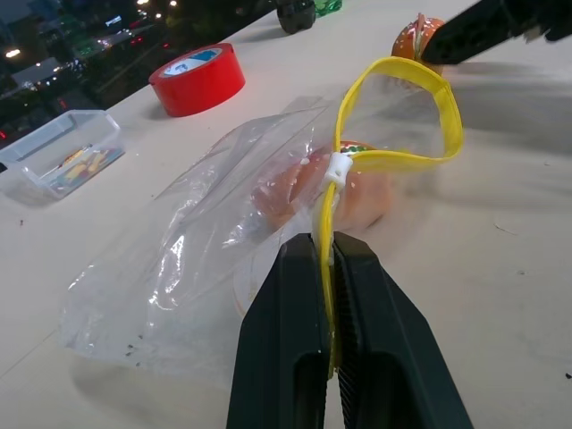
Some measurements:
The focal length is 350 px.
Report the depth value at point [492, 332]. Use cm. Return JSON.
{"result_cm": 12.2}

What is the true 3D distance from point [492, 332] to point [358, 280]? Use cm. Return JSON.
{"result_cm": 8.2}

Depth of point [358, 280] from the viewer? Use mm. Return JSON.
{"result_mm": 71}

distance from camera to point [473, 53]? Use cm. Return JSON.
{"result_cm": 23.1}

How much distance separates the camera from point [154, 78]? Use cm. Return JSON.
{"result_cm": 43.4}

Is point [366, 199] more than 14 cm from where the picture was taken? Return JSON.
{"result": true}

